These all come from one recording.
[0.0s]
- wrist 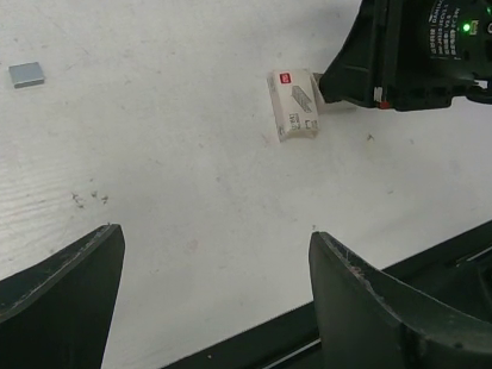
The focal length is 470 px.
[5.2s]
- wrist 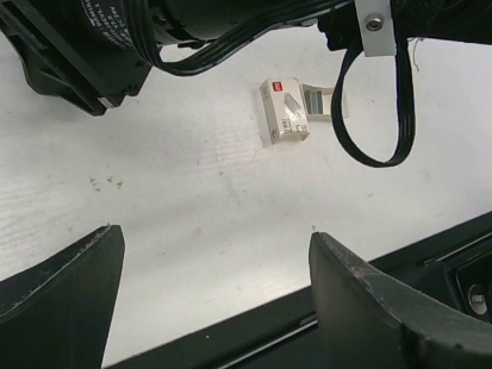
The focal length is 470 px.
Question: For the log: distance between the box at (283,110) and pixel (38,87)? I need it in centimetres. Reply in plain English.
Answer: Looks like 19.1 cm.

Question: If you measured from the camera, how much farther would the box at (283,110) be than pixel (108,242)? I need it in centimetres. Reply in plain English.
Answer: That's about 26.1 cm.

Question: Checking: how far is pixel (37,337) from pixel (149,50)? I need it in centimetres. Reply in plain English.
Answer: Around 12.8 cm.

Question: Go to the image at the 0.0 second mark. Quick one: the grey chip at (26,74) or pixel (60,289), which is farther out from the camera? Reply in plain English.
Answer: The grey chip at (26,74) is the farther one.

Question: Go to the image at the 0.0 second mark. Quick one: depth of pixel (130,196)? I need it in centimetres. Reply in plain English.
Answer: It's 30.9 cm away.

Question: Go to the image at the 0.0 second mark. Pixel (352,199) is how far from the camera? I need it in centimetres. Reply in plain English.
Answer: Approximately 38.4 cm.

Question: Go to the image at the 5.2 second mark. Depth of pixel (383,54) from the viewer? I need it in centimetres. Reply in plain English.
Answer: Roughly 15.3 cm.

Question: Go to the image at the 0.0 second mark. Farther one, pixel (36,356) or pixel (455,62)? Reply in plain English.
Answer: Pixel (455,62).

